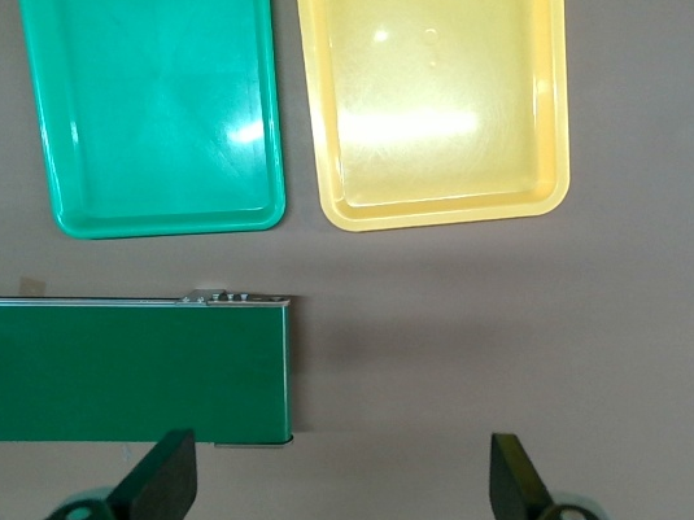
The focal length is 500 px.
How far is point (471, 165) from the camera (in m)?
0.552
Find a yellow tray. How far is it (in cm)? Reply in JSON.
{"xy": [433, 47], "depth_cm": 53.1}
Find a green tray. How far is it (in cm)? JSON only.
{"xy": [151, 47], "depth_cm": 53.3}
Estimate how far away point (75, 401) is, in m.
0.521
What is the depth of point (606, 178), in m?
0.552
